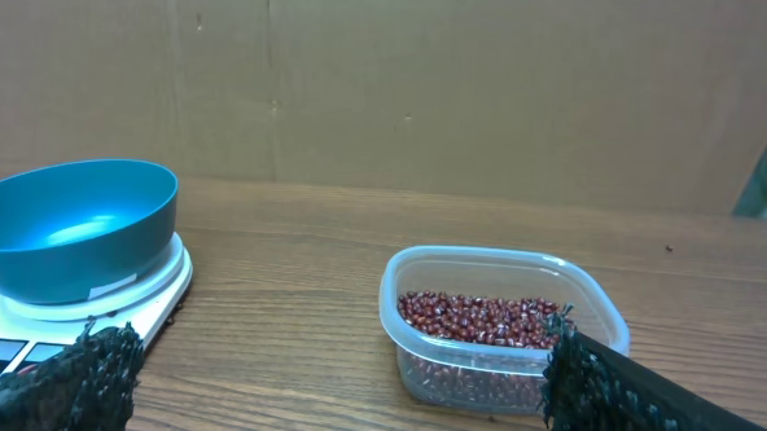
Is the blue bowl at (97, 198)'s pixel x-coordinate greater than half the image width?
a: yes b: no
b
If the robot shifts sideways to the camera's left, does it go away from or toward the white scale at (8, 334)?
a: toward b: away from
a
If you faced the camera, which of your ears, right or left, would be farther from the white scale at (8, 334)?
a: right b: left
b
